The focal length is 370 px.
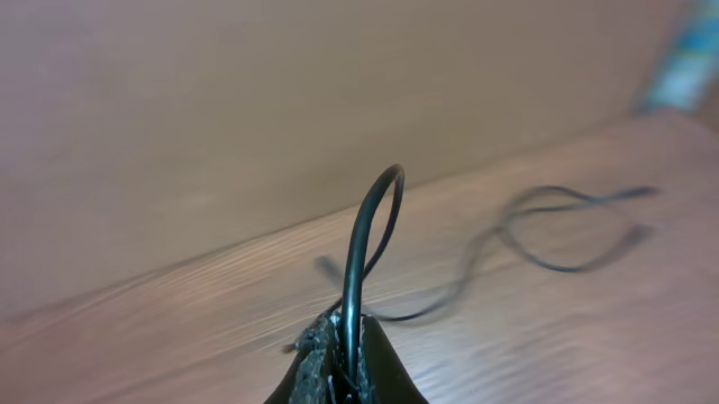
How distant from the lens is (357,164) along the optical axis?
0.52 metres

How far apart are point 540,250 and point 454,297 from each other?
13.0 cm

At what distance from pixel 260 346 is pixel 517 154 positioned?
0.47 m

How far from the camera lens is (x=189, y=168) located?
449 millimetres

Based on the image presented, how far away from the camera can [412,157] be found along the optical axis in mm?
533

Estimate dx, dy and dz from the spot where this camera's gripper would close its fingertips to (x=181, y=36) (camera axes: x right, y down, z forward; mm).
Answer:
(-163, -188, 244)

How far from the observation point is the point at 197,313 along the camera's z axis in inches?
20.11

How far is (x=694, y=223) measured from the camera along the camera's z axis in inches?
17.82

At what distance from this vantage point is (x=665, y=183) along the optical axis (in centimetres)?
49.4

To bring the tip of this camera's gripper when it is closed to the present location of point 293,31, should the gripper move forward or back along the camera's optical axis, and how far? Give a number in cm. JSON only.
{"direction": "forward", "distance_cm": 26.7}

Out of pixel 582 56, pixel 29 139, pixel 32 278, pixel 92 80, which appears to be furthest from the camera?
pixel 32 278

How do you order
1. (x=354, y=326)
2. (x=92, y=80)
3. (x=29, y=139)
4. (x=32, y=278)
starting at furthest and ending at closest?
1. (x=32, y=278)
2. (x=29, y=139)
3. (x=92, y=80)
4. (x=354, y=326)

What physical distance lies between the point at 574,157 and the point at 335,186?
1.196ft

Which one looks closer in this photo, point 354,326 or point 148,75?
point 354,326

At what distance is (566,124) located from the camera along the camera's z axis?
566 millimetres

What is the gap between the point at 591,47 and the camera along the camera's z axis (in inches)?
18.43

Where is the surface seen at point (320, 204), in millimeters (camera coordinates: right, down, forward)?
(-54, 7, 554)

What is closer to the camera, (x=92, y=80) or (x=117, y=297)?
(x=92, y=80)

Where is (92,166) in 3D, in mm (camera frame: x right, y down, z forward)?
(-301, -38, 412)

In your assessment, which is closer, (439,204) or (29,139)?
(29,139)

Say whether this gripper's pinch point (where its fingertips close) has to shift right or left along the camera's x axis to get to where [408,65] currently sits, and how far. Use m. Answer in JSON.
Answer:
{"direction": "right", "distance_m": 0.061}

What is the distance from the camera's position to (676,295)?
1.336ft

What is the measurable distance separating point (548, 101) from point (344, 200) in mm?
329

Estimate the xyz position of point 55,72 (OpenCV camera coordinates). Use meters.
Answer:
(-0.278, -0.118, 0.334)

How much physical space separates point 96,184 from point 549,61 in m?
0.58

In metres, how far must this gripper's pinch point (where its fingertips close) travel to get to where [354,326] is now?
0.01

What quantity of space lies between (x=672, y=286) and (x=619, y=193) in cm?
13.7
